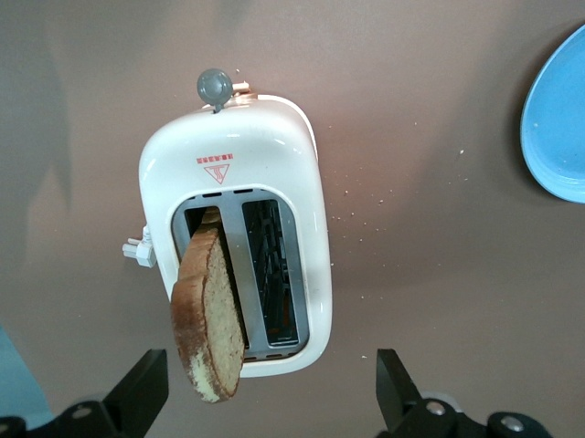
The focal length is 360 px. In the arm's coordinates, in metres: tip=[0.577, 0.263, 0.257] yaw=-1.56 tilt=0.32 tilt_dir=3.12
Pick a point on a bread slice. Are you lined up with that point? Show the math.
Bread slice: pixel (206, 323)
Spot straight below the gripper: (282, 250)
Gap right in the image ≈ -0.042 m
Gap up in the image ≈ -0.013 m
Image right, in the arm's axes = (cos(yaw), sin(yaw)) = (cos(-1.56), sin(-1.56)) = (0.011, -1.000)
Image up, in the arm's axes = (-sin(yaw), cos(yaw)) = (1.000, 0.011)
Move = gap right * image right + gap up * image up = -0.042 * (0.011, -1.000) + (-0.013) * (1.000, 0.011) = (-0.013, 0.042) m
New position = tip + move = (0.577, 0.263) + (-0.013, 0.042) = (0.564, 0.305) m
Distance to move = sqrt((-0.013)^2 + 0.042^2) = 0.044 m
Lined up (within 0.02 m)? 0.044 >= 0.02, so no
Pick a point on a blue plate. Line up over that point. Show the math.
Blue plate: pixel (553, 116)
Spot straight below the gripper: (282, 250)
Gap right in the image ≈ 0.288 m
Gap up in the image ≈ 0.071 m
Image right, in the arm's axes = (cos(yaw), sin(yaw)) = (cos(-1.56), sin(-1.56)) = (0.011, -1.000)
Image up, in the arm's axes = (-sin(yaw), cos(yaw)) = (1.000, 0.011)
Move = gap right * image right + gap up * image up = 0.288 * (0.011, -1.000) + 0.071 * (1.000, 0.011) = (0.074, -0.287) m
New position = tip + move = (0.577, 0.263) + (0.074, -0.287) = (0.651, -0.024) m
Distance to move = sqrt(0.074^2 + (-0.287)^2) = 0.296 m
Already lined up (within 0.02 m)? 0.296 >= 0.02, so no
